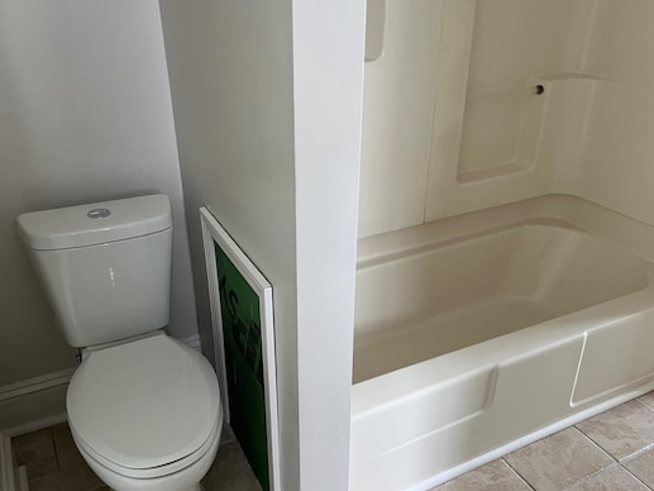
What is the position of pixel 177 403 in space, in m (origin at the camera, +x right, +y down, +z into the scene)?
(-0.38, 0.40, 1.50)

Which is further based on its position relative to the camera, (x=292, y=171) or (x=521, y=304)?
(x=521, y=304)

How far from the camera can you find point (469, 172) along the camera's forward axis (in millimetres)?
2402

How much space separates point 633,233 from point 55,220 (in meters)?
2.03

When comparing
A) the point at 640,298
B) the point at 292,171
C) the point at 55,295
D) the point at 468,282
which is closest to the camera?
the point at 292,171

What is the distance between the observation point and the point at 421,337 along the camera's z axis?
2.35 metres

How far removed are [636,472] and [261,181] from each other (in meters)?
1.50

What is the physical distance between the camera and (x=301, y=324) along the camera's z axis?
4.04 feet

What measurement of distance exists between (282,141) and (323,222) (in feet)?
0.56

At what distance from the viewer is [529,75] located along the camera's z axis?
2347 mm

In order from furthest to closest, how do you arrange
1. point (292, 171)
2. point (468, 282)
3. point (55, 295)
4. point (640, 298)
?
point (468, 282), point (640, 298), point (55, 295), point (292, 171)

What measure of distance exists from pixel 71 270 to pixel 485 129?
1.59 metres

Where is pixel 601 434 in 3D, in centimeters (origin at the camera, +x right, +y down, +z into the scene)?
(91, 63, 201)

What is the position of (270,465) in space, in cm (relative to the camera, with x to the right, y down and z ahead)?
(-15, 59, 161)

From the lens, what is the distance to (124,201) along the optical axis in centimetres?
177

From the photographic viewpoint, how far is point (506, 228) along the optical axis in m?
2.45

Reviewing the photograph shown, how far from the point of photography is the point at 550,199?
2570mm

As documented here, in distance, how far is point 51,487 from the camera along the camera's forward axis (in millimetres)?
1794

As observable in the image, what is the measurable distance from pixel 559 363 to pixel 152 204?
1323mm

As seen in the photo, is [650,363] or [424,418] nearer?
[424,418]

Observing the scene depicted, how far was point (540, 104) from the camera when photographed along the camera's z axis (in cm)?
240

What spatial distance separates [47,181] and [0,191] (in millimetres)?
130

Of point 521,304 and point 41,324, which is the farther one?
point 521,304
